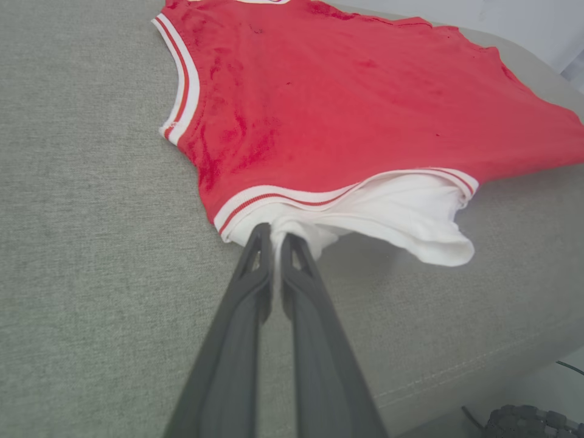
From where this photo was taken, how far away is the spot at pixel (541, 343)? (in centimeters) Leave out the unit. -> 21.3
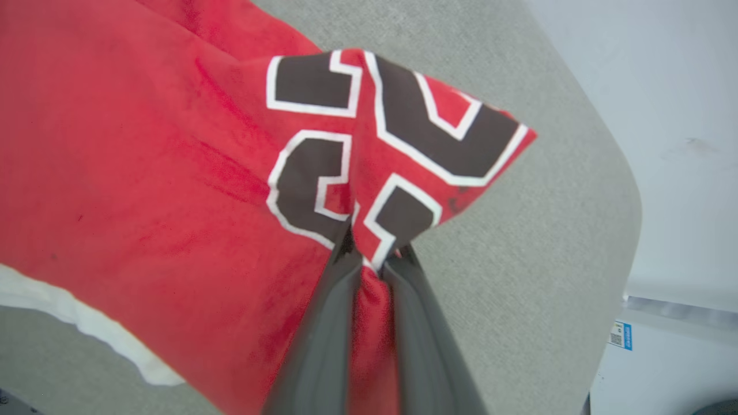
From where this photo was taken, how far away is the spot at pixel (554, 181)? (in centimeters) Leave out the unit. -> 27.2
